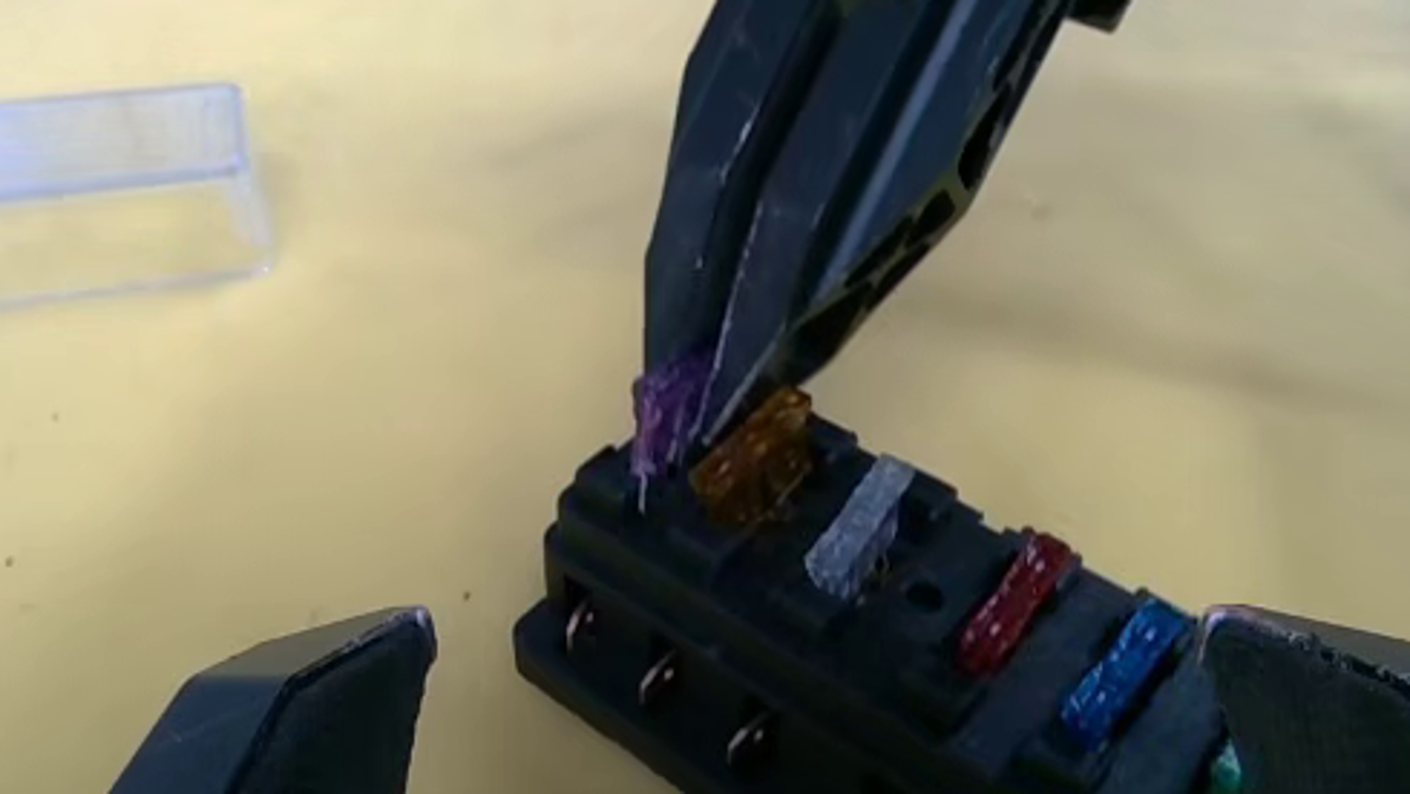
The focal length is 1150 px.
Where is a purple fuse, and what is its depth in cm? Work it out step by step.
Pixel: (669, 398)
Edges: (639, 491), (678, 362)
Size in pixels = sqrt((678 - 639)**2 + (491 - 362)**2) = 135 px
Physical size ~ 1.6 cm
Distance from the camera = focal length * physical size / size in pixels = 1150 * 1.6 / 135 = 13.6 cm
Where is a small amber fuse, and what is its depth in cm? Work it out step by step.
Pixel: (758, 464)
Edges: (707, 514), (806, 422)
Size in pixels = sqrt((806 - 707)**2 + (514 - 422)**2) = 135 px
Physical size ~ 1.6 cm
Distance from the camera = focal length * physical size / size in pixels = 1150 * 1.6 / 135 = 13.6 cm
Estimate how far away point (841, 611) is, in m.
0.130
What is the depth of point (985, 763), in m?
0.121
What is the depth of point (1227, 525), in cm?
18.5
